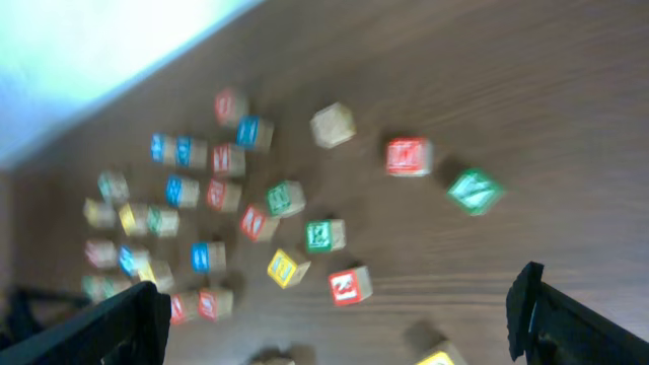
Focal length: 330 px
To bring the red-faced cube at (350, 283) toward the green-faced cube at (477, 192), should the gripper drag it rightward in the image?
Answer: Yes
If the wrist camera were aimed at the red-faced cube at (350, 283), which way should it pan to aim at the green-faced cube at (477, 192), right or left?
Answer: Right
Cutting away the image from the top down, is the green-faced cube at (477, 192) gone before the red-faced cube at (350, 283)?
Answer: Yes
